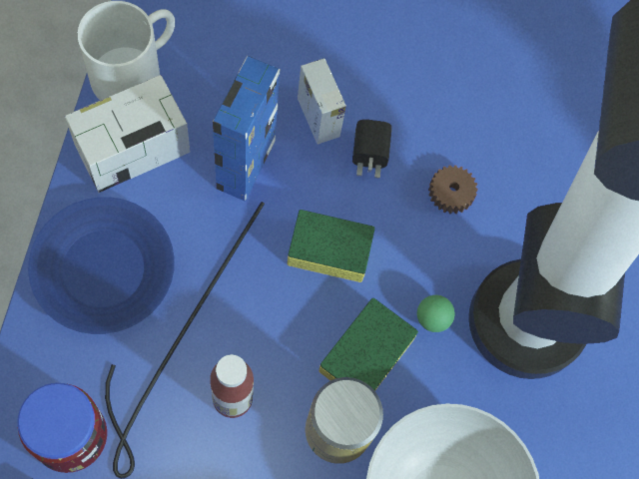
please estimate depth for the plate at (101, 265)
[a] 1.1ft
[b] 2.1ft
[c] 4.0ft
c

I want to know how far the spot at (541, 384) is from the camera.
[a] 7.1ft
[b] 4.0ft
b

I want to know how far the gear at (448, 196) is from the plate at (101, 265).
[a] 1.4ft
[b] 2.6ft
a

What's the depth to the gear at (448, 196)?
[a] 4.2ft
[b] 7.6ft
a

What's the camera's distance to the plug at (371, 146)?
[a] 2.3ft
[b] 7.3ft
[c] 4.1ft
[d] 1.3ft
c

